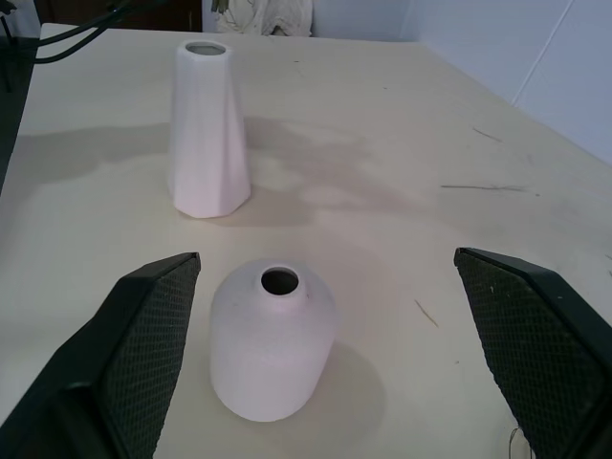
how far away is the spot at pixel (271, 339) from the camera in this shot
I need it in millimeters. Approximately 180 millimeters.
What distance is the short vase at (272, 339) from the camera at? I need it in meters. Around 0.180 meters.
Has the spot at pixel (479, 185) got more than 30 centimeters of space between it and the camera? yes
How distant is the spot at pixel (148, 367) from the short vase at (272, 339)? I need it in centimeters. The distance is about 11.5 centimeters.
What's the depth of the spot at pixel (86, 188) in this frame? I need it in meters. It's 0.347 meters away.
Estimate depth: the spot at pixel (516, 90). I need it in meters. 0.713 meters or so.
